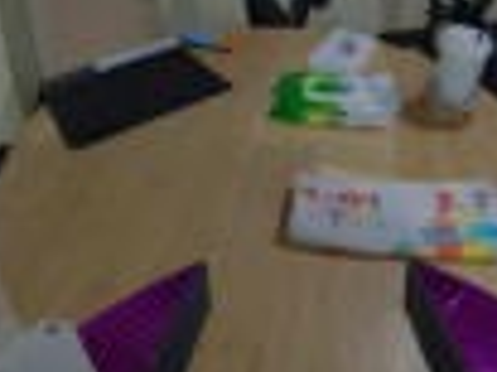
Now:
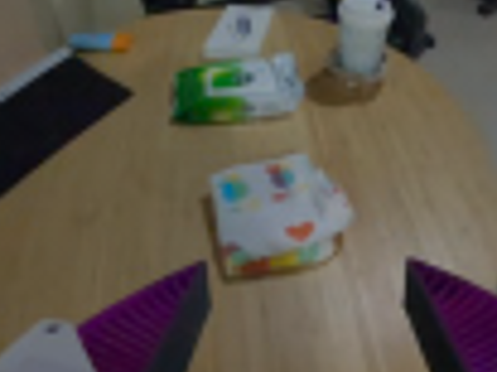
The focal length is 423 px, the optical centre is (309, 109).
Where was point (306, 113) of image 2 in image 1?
[397, 131]
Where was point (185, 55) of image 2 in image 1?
[289, 63]
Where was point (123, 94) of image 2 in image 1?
[222, 85]
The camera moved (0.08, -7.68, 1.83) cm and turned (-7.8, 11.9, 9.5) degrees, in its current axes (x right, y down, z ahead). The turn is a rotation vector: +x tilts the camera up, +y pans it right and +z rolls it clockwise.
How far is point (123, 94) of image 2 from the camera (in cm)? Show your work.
Match in image 1: (222, 85)
Lens distortion: too large to triangulate
Estimated depth ≈ 69.6 cm
